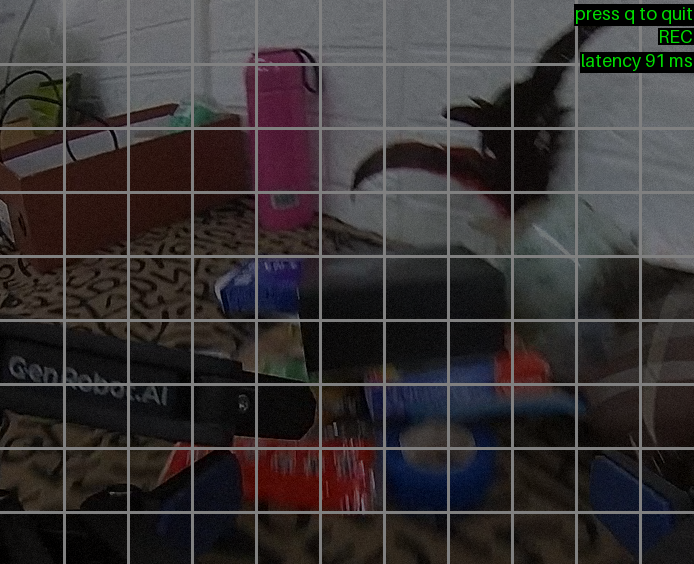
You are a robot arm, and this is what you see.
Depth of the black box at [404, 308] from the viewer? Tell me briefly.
278 millimeters or so.

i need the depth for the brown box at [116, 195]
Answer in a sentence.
It's 601 millimeters away.

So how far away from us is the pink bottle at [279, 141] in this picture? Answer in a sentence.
It's roughly 612 millimeters from the lens.

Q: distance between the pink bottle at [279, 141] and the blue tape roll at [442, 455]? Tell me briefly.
Roughly 434 millimeters.

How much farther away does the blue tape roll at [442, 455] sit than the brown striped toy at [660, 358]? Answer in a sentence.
That's about 38 millimeters.

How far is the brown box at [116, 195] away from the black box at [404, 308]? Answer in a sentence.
I get 439 millimeters.

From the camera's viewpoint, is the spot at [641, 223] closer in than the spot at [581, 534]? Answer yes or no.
No.

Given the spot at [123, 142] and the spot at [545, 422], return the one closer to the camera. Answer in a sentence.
The spot at [545, 422] is nearer the lens.

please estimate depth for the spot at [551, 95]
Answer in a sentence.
I'd estimate 402 millimeters.

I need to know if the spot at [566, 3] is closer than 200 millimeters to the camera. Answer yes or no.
No.

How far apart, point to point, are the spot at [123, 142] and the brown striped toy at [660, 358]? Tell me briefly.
Close to 715 millimeters.

